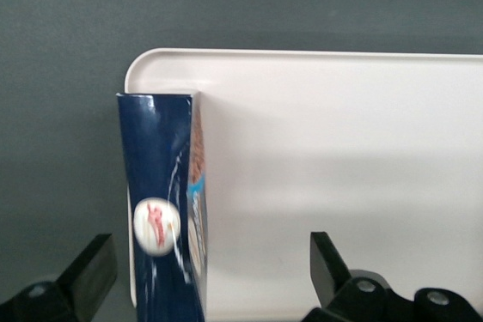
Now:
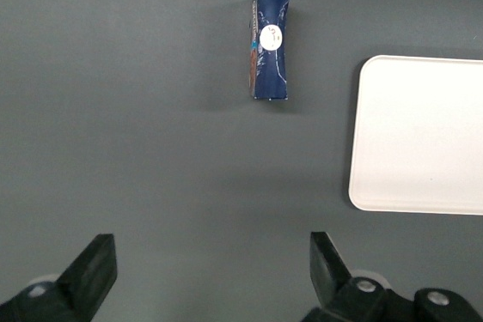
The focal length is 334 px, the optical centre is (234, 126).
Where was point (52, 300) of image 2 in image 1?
on the gripper
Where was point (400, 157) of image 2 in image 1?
out of view
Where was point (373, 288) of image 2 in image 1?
on the gripper
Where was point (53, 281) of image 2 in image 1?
on the gripper
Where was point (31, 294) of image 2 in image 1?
on the gripper
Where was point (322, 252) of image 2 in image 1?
on the gripper
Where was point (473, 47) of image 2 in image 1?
out of view
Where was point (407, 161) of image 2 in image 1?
out of view
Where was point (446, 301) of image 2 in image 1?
on the gripper
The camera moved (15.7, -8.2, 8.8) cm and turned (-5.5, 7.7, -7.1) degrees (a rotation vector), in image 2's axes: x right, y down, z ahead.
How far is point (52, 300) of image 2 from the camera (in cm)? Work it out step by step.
In image 1: it moves with the camera, so can't triangulate
Estimated depth ≈ 9.9 cm
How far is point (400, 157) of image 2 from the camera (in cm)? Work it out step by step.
In image 1: out of view, so can't triangulate
Estimated depth ≈ 56.4 cm
